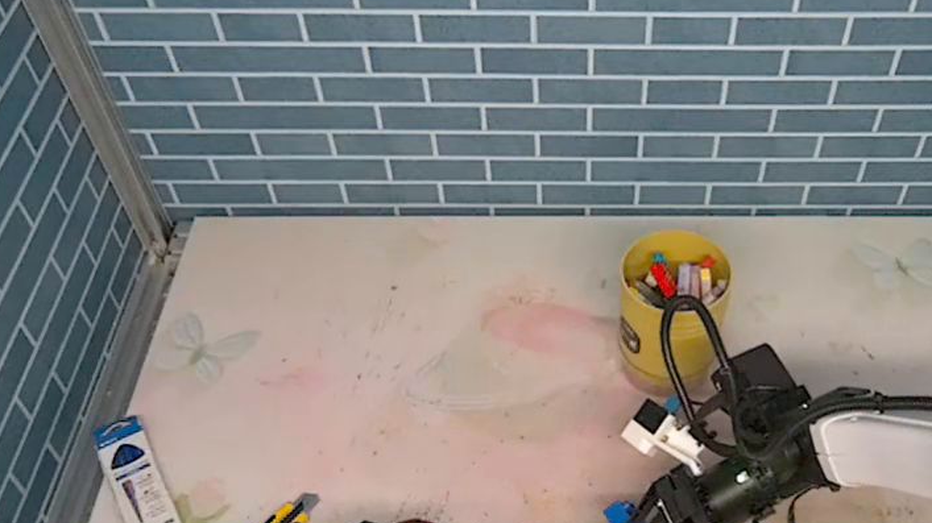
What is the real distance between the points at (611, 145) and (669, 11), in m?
0.197
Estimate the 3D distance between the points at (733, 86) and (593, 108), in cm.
16.2
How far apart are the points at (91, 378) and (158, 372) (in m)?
0.100
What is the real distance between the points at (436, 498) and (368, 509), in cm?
6.9
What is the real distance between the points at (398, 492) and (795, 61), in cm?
63.4
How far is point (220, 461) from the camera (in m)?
1.009
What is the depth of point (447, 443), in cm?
103.4
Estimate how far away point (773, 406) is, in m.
0.834
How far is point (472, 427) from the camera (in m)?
1.040
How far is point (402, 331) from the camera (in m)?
1.133
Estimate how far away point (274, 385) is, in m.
1.083
